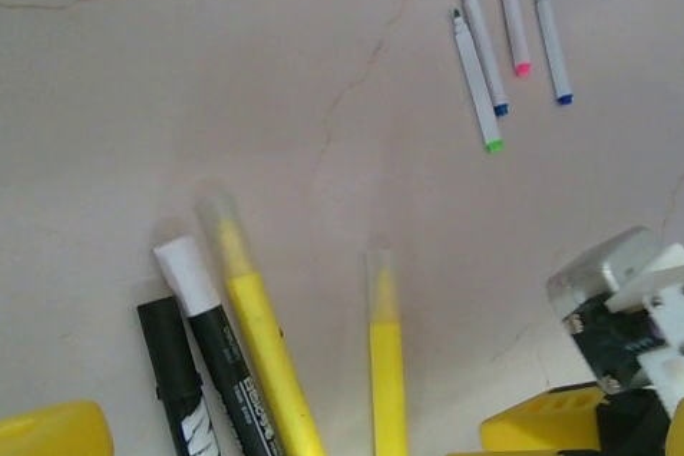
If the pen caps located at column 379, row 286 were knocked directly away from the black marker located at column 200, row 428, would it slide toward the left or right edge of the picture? Right
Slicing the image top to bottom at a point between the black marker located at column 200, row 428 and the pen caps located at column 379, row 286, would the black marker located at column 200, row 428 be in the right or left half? Left
